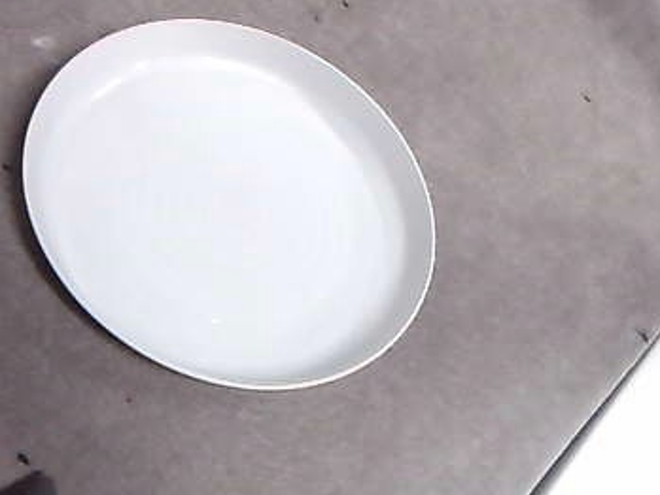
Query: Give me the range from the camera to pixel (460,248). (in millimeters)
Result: 444 mm
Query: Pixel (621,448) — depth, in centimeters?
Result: 43 cm
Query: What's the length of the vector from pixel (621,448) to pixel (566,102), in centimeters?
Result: 22 cm
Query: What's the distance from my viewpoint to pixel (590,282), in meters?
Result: 0.47 m
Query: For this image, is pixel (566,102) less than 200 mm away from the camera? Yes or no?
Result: no
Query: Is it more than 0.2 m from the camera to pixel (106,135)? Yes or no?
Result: yes
